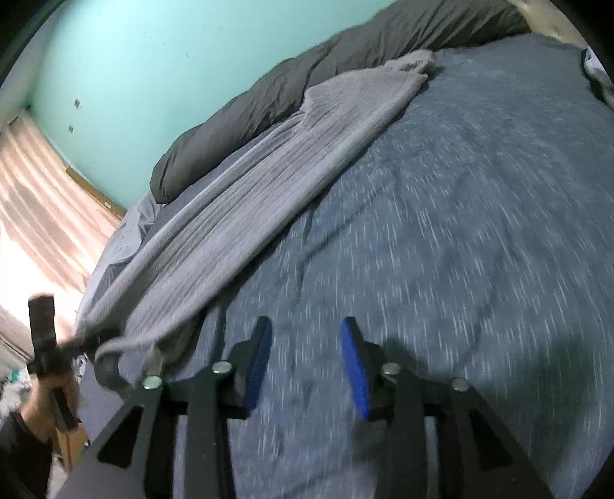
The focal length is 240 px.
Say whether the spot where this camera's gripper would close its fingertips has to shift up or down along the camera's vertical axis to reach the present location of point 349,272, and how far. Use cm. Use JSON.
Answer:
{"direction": "up", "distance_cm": 3.1}

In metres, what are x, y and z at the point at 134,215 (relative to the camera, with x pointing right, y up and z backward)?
(-1.058, 0.310, -1.136)

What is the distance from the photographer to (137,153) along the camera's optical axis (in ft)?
3.63

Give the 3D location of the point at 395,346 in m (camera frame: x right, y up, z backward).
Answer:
(0.059, -0.054, -0.149)

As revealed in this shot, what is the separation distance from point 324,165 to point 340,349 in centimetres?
24.3

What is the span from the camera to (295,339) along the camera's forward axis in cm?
20.3

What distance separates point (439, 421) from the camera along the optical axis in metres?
0.06

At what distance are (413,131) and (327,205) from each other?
167 mm

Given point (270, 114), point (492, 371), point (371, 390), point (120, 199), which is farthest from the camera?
point (120, 199)

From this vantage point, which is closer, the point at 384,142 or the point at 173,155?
the point at 384,142

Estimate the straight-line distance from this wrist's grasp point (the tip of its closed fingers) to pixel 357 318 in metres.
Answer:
0.06

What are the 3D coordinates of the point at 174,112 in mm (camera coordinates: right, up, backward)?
(-716, 824, -921)

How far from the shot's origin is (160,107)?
89.0 cm

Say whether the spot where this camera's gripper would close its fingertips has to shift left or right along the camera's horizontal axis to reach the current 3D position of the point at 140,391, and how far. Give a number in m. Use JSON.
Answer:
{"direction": "left", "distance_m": 0.062}

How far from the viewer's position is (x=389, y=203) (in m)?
0.23

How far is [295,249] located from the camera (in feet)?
0.89

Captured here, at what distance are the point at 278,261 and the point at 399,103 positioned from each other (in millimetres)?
337

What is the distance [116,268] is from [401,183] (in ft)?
4.01

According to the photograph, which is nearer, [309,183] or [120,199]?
[309,183]

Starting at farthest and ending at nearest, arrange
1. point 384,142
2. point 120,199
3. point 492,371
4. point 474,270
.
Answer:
point 120,199 → point 384,142 → point 474,270 → point 492,371

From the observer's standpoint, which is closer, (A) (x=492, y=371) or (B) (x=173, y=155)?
(A) (x=492, y=371)

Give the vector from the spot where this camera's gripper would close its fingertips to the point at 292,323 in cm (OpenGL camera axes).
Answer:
(-1.5, -1.5, -8.6)

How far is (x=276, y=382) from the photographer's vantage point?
188 millimetres

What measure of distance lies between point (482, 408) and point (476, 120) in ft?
1.07

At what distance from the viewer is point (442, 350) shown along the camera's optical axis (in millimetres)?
128

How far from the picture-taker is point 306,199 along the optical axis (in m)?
0.30

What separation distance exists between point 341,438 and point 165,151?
5.057 feet
